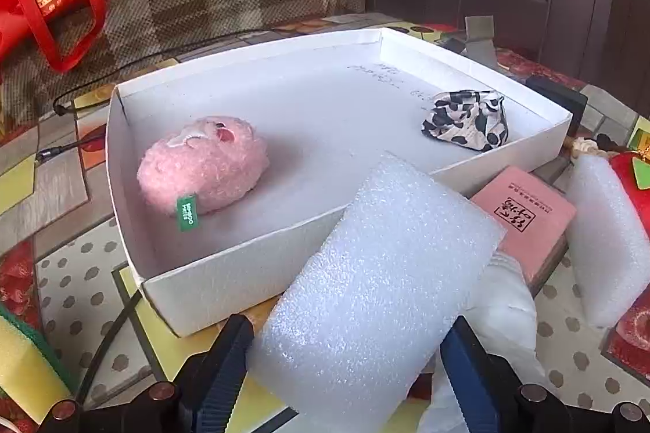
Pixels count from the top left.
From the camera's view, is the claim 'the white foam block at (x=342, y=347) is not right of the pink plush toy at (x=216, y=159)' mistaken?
Yes.

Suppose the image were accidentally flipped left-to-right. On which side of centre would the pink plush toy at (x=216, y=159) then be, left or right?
Right.

